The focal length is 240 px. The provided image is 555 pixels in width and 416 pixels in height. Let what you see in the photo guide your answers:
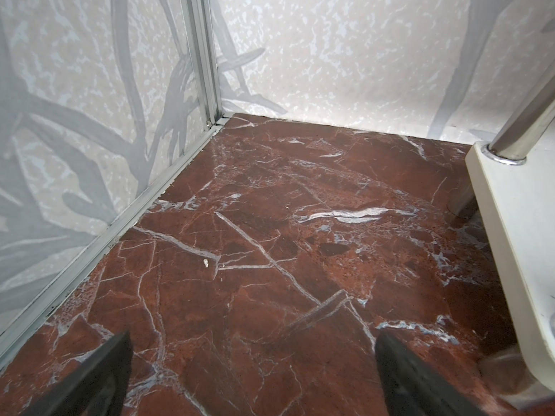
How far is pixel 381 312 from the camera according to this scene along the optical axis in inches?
7.74

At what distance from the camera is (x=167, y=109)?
0.38 metres

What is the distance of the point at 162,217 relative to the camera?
25.8 cm

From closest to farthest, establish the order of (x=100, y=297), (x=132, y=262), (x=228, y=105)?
(x=100, y=297)
(x=132, y=262)
(x=228, y=105)

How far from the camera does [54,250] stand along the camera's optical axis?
249 millimetres

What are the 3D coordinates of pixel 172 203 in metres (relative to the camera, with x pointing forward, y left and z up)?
(0.274, 0.125, 0.005)

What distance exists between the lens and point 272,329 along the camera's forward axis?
18.4 centimetres

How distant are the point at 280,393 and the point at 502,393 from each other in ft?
0.45

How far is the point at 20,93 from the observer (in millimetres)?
197

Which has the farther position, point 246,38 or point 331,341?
point 246,38

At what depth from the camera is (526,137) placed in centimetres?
20.6

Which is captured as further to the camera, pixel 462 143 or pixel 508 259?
pixel 462 143

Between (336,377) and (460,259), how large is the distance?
155 millimetres

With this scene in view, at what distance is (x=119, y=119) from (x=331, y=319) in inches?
13.02

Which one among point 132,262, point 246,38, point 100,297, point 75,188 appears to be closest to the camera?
point 100,297

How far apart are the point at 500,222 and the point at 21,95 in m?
0.39

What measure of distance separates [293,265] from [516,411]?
15.9cm

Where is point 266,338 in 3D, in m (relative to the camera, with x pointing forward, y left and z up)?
(0.179, 0.010, -0.091)

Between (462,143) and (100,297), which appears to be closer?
(100,297)

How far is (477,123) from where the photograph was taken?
38.7cm

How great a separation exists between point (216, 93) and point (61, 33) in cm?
25.5

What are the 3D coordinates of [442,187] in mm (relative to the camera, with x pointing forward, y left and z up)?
(305, -193, 23)

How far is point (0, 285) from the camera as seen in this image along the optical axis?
0.681 feet
